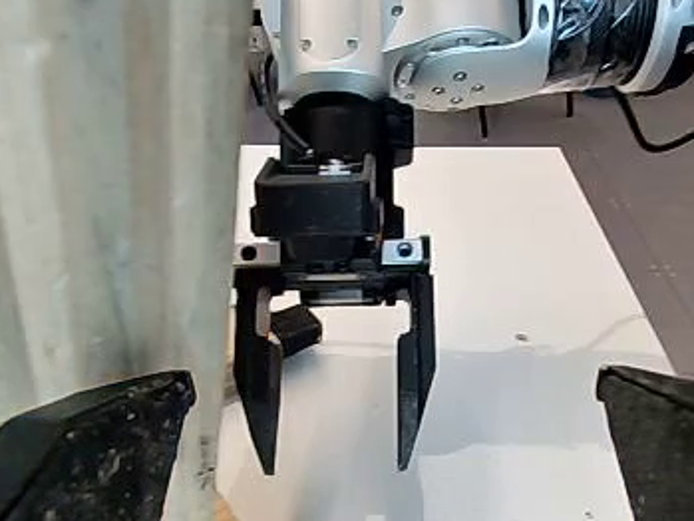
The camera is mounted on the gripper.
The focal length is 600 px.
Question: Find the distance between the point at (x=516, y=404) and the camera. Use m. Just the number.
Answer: 0.302

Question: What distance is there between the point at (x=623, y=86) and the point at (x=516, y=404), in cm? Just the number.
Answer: 16.1

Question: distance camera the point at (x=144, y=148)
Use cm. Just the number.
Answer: 9.3

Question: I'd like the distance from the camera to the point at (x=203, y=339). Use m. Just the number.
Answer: 0.108

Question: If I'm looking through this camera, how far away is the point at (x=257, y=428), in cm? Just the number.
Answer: 24.2

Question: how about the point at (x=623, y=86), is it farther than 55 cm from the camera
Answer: no

